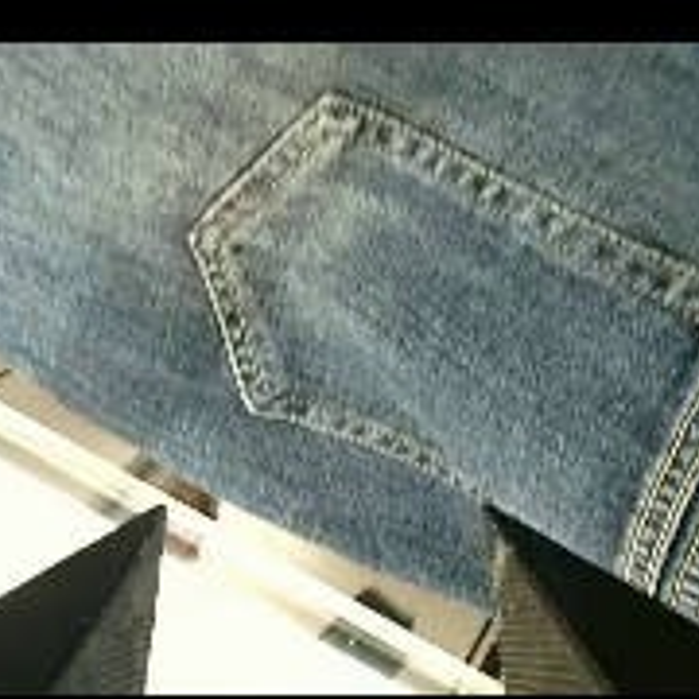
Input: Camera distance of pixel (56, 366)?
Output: 0.337 m.
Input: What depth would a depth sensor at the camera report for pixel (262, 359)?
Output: 0.305 m.
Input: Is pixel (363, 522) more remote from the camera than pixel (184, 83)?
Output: Yes.
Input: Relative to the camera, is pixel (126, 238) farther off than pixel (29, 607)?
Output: Yes.
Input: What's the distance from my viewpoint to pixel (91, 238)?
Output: 0.305 m.
